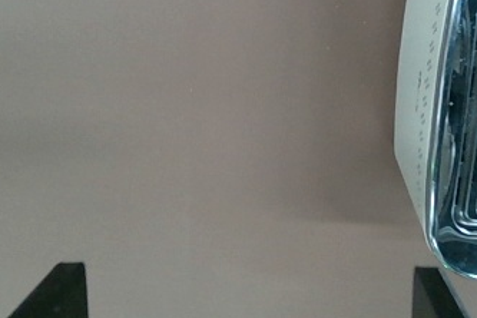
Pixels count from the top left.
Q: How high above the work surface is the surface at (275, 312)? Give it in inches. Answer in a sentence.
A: It's 0.0 in up.
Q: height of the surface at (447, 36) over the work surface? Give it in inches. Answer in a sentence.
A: Its height is 6.9 in.
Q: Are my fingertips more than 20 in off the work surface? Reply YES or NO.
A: NO
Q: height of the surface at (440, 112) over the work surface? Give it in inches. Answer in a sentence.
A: It's 6.8 in up.
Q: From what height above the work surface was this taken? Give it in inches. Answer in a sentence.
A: It's 20.7 in up.
